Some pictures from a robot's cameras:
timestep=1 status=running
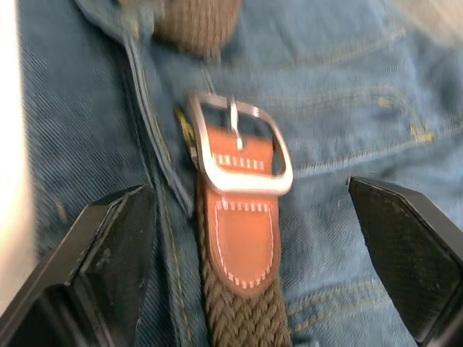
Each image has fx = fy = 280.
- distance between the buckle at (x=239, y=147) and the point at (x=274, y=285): 5 centimeters.
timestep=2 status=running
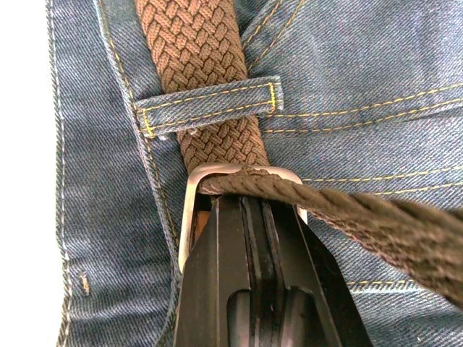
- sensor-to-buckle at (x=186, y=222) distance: 9 centimeters.
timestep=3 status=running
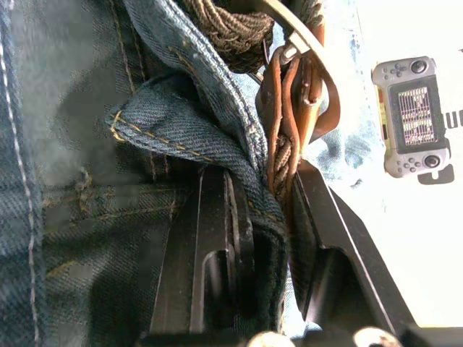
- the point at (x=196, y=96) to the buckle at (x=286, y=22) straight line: 3 centimeters.
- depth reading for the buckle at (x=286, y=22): 7 centimeters.
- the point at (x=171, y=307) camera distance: 5 centimeters.
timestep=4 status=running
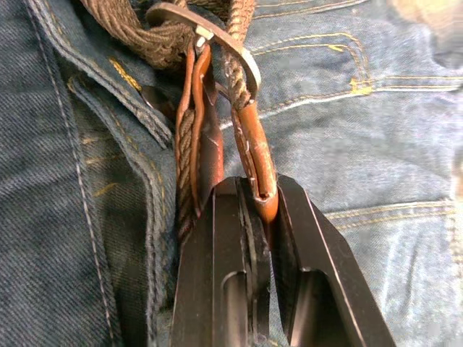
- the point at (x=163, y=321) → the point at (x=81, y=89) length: 8 centimeters.
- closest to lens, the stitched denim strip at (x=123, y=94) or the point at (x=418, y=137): The stitched denim strip at (x=123, y=94).
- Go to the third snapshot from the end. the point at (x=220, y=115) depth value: 9 centimeters.
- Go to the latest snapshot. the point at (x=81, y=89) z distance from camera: 10 centimeters.
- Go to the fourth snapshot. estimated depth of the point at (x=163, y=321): 8 centimeters.
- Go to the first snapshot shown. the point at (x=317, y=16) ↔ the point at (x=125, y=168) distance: 17 centimeters.
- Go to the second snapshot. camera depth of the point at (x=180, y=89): 10 centimeters.
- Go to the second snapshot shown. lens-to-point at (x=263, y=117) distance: 10 centimeters.
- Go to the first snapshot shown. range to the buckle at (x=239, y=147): 11 centimeters.
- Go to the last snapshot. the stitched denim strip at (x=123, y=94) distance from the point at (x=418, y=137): 21 centimeters.
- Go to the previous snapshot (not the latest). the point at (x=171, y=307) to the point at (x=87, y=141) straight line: 5 centimeters.
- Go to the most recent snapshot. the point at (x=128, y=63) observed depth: 11 centimeters.
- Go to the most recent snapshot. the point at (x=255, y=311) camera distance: 6 centimeters.
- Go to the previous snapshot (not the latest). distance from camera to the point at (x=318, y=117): 8 centimeters.
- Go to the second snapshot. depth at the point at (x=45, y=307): 10 centimeters.
